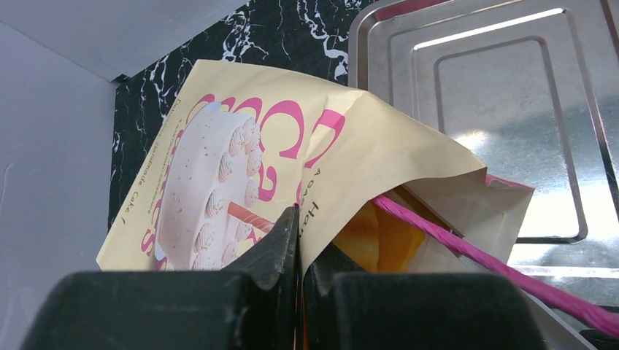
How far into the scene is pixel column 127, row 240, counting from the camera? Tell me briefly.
Pixel column 127, row 240 sits about 0.263 m away.
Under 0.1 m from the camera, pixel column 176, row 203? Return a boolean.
false
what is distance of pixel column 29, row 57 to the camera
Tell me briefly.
Close to 0.475 m.
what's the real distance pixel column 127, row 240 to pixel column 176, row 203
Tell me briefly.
I get 0.083 m.
